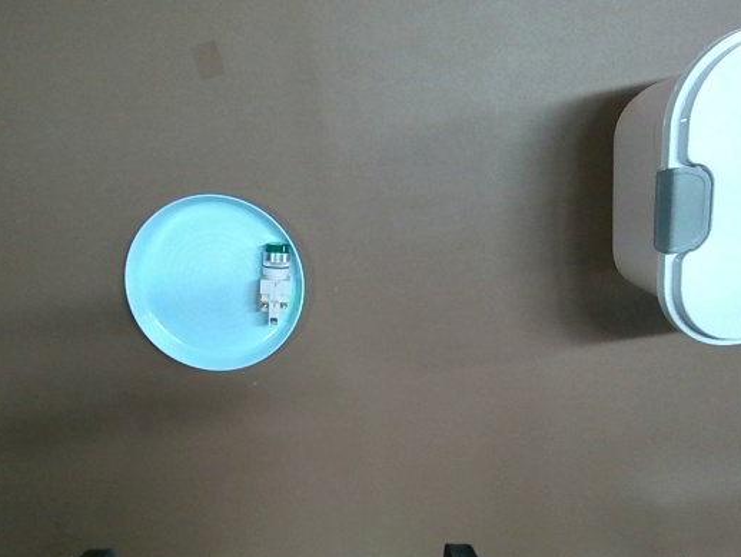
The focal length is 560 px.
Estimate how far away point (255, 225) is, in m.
0.57
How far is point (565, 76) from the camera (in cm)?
52.8
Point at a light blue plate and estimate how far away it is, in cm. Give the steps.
Location: (193, 264)
Edges: (126, 282), (302, 282)
Span in pixels = 302 - 126 = 176 px
Real span ~ 18.4 cm
Depth = focal length * real span / span in pixels = 560 * 18.4 / 176 = 58.5 cm
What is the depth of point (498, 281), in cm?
59.0
